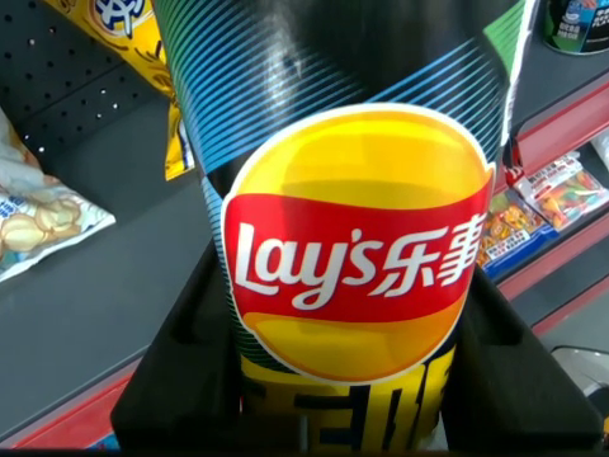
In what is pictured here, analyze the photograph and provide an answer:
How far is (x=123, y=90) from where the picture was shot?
451mm

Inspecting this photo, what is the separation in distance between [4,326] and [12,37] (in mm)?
263

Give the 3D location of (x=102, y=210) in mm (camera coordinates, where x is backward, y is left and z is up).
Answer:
(-392, 192, 17)

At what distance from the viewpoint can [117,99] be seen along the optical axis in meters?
0.46

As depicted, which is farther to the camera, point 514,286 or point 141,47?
point 514,286

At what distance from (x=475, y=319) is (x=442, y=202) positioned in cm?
3.6

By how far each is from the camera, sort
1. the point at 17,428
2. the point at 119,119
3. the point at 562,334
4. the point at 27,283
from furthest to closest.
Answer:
the point at 562,334 → the point at 119,119 → the point at 27,283 → the point at 17,428

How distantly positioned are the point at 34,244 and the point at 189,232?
0.445ft

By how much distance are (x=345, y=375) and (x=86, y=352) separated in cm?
32.3

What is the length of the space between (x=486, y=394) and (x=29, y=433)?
0.35m

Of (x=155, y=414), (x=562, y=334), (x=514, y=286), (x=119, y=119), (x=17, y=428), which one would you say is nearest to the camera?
(x=155, y=414)

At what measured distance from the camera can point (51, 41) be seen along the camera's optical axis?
0.39 m

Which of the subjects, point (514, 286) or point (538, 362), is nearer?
point (538, 362)

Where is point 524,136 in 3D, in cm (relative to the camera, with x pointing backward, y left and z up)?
(-32.8, -17.3, 7.2)

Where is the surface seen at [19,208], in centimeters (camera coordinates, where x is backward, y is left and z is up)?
(-34.3, 23.9, 1.6)

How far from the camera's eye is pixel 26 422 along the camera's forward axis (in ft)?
1.00

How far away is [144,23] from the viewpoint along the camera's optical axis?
1.097ft

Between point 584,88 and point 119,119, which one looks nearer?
point 584,88

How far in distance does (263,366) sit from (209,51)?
4.6 cm

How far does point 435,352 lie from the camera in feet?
0.21

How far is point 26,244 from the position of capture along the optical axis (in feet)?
1.15

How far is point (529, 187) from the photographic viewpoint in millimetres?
707

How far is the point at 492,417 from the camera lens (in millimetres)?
60
